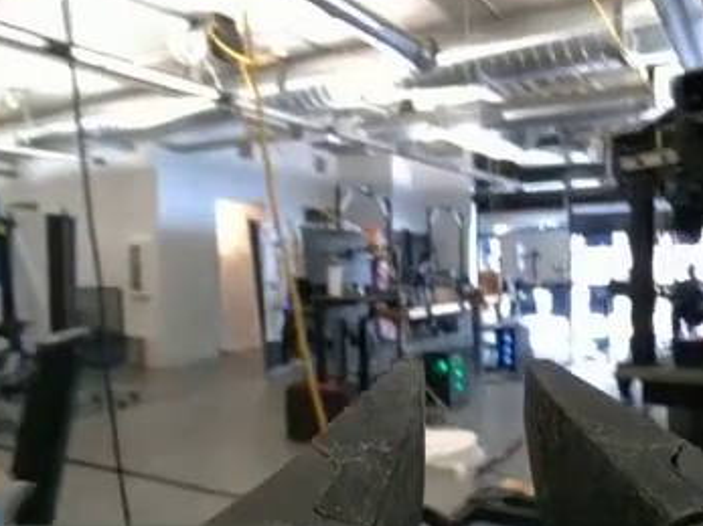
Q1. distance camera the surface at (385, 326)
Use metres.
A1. approximately 4.989 metres

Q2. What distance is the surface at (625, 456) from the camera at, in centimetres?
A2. approximately 6.9 centimetres

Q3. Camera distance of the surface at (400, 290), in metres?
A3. approximately 4.893 metres

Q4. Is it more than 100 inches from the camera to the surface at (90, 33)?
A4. yes

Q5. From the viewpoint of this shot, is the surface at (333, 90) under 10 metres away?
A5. yes

